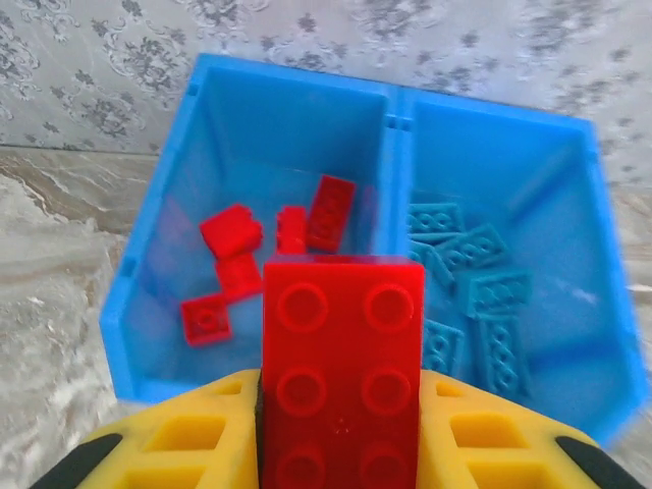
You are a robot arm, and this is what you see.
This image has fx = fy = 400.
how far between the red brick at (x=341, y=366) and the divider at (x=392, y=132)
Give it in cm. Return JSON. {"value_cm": 23.3}
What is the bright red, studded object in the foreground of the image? It is a toy building brick.
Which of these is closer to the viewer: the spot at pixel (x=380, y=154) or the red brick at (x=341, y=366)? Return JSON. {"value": "red brick at (x=341, y=366)"}
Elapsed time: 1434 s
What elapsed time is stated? 1434 s
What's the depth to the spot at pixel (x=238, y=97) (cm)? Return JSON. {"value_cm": 30.6}
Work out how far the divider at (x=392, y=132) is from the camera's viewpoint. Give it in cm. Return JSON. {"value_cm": 28.0}
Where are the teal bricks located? Inside the right-hand blue bin
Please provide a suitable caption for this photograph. A gripper holds a toy brick above two open bins containing sorted bricks.
